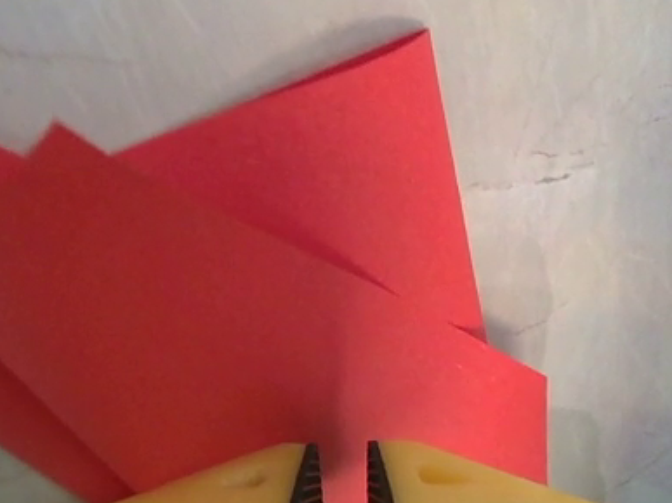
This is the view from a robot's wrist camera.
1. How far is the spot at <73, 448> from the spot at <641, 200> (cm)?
11.8
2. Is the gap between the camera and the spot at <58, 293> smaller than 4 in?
yes
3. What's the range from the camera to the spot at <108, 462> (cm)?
7.3
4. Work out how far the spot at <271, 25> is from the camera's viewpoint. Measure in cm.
7.5
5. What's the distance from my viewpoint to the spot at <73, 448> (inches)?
2.8
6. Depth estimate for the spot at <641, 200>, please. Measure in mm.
140
